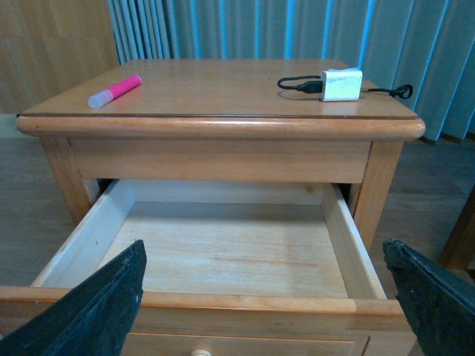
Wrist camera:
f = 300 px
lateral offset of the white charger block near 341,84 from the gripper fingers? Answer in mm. The lateral shift required before the jaws line up with the white charger block near 341,84 is 122 mm to the right.
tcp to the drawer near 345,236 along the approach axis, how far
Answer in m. The drawer near 345,236 lies ahead of the gripper tips, along the gripper axis, by 0.219 m.
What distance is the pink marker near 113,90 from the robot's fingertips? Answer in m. The pink marker near 113,90 lies roughly 0.379 m from the fingertips.
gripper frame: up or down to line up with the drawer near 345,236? For pointing at the drawer near 345,236, the required vertical shift in the tool frame is down.
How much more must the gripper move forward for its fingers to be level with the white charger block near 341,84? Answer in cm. Along the tool axis, the white charger block near 341,84 sits beyond the tool tip by 31.1 cm.
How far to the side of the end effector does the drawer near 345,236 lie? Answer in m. The side offset from the fingertips to the drawer near 345,236 works out to 0.130 m to the right.
